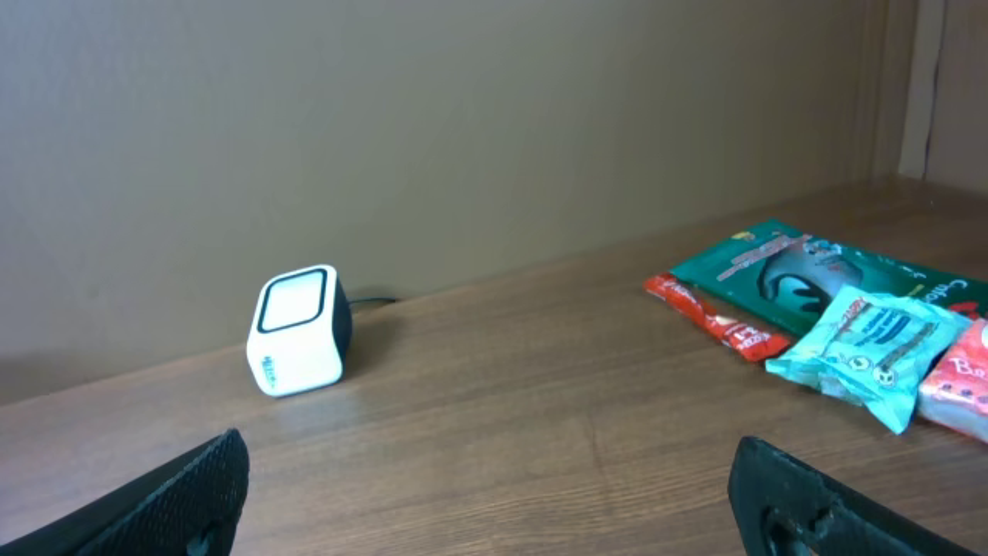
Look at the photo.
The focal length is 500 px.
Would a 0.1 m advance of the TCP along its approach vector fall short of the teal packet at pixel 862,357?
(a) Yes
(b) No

a

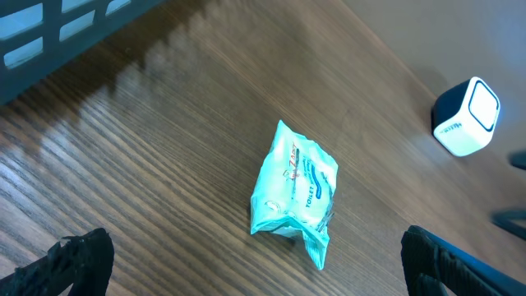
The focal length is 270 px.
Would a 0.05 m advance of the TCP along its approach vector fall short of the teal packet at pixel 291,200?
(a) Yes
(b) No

a

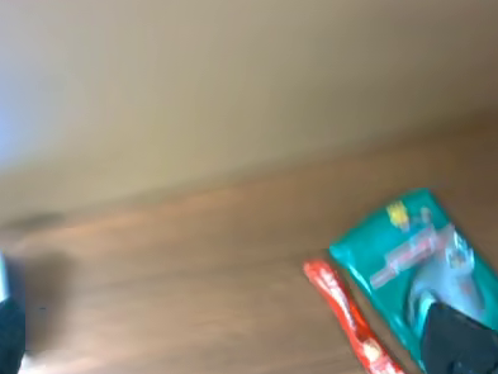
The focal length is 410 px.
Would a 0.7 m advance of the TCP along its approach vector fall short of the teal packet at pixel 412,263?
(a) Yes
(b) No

b

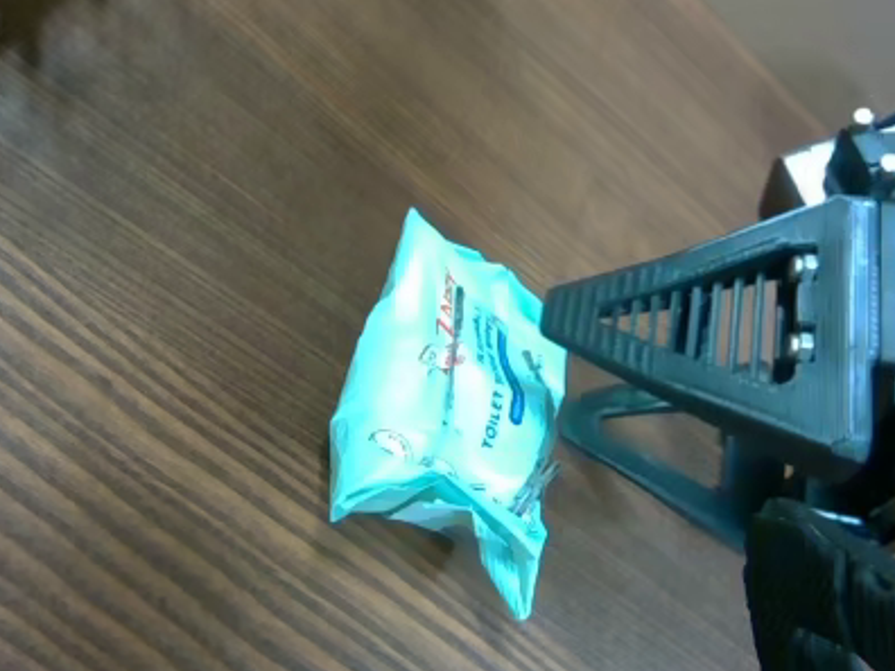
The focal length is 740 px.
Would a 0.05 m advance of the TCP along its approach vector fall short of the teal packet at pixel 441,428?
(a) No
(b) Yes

b

